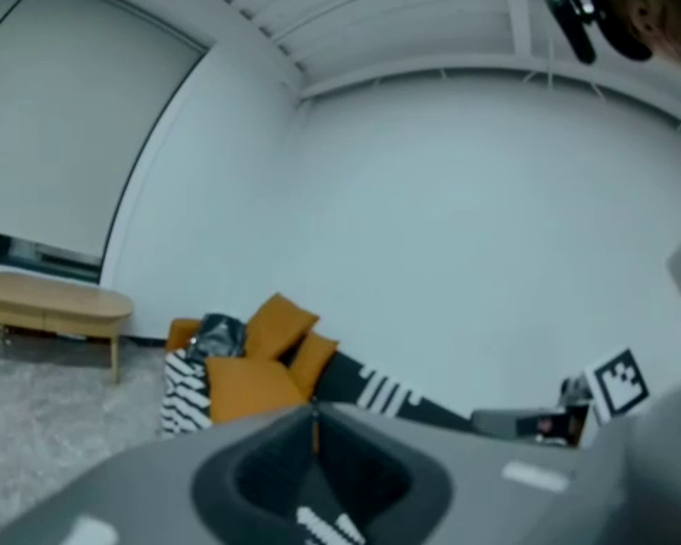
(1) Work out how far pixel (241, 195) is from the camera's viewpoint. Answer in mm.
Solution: The depth is 1688 mm.
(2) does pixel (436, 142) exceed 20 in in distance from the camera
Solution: Yes
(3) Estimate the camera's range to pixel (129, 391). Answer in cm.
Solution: I'd say 76 cm.
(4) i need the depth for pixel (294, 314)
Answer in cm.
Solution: It's roughly 123 cm from the lens.
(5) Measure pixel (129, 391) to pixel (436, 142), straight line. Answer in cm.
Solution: Best guess: 236 cm.
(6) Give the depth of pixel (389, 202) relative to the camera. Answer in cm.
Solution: Around 124 cm.
